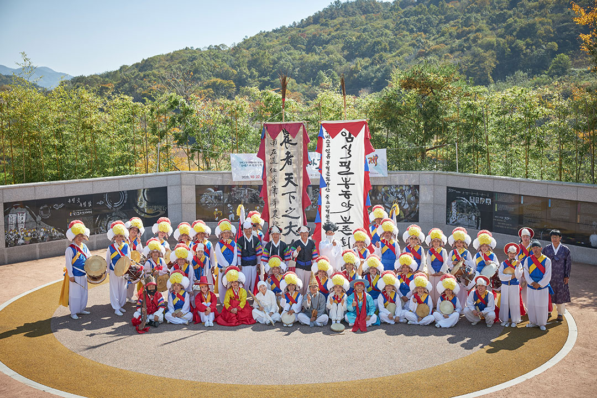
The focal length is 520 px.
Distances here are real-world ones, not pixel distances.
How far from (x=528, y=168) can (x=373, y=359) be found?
1106 centimetres

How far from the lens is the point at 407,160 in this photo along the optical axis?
56.8 ft

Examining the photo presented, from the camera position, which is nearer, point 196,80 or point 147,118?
point 147,118

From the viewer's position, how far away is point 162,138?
17781 millimetres

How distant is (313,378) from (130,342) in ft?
10.1

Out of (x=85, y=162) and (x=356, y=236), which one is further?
(x=85, y=162)

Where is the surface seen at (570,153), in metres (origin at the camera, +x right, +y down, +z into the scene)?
(7.99, -1.34, 15.16)

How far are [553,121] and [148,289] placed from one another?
1238 centimetres

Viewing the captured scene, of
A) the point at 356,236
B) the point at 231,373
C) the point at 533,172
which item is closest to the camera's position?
the point at 231,373

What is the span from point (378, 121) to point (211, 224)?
22.1 feet

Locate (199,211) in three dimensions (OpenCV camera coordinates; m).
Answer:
(-2.99, 0.37, 15.52)

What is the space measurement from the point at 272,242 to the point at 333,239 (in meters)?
1.49

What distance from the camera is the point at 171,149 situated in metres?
18.5

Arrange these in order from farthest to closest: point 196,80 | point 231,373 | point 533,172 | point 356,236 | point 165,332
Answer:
point 196,80
point 533,172
point 356,236
point 165,332
point 231,373

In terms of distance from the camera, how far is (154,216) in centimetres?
1502

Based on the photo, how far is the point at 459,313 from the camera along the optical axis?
8664 millimetres

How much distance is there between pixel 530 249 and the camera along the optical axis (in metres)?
8.64

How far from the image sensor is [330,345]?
311 inches

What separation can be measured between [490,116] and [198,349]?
12114mm

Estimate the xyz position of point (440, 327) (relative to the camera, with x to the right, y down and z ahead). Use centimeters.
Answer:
(236, 213, 855)

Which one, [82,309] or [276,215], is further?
[276,215]

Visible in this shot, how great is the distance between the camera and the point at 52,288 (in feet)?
35.4

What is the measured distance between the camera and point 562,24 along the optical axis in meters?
36.0
